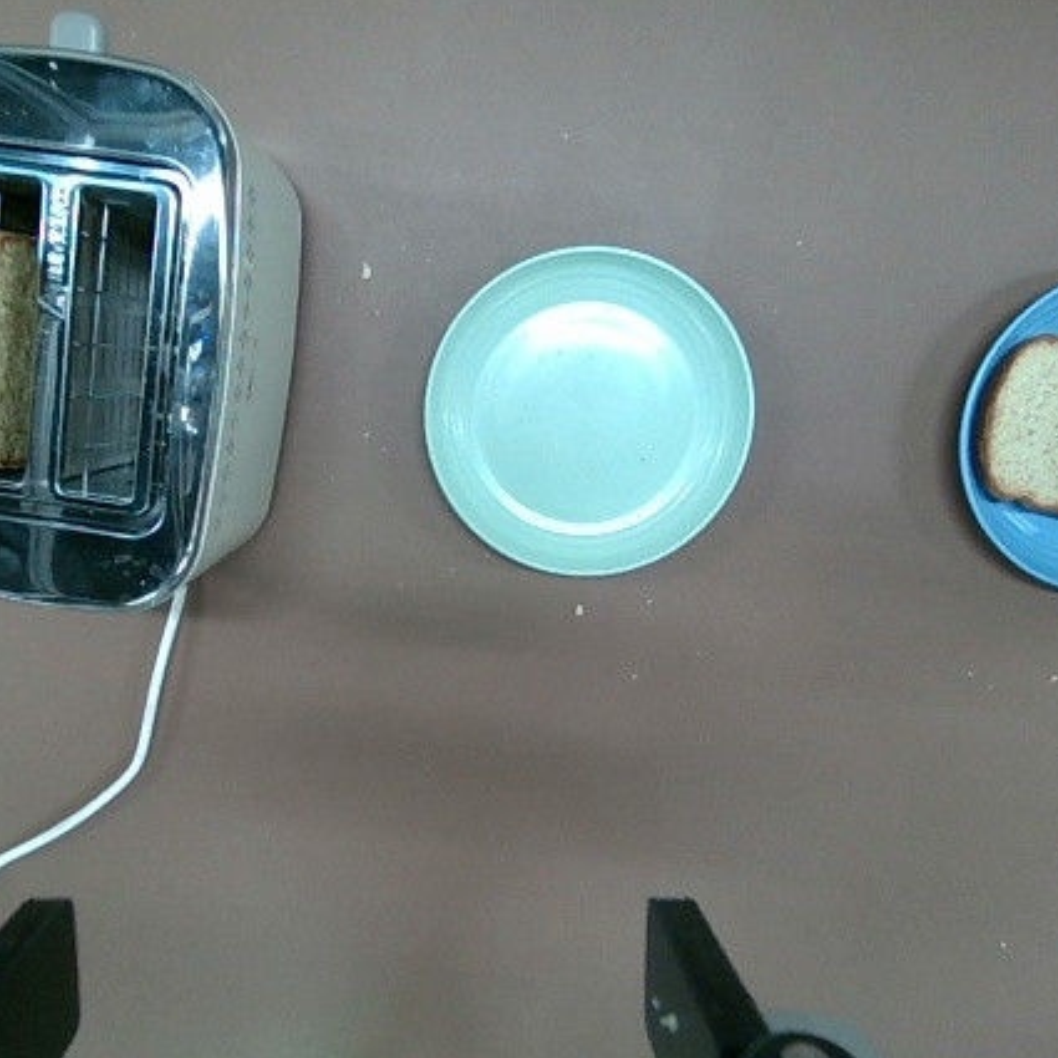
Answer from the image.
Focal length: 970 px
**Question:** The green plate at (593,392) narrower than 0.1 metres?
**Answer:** No.

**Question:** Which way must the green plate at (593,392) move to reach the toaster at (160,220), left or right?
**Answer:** Left.

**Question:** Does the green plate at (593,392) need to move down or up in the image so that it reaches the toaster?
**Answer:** Up.

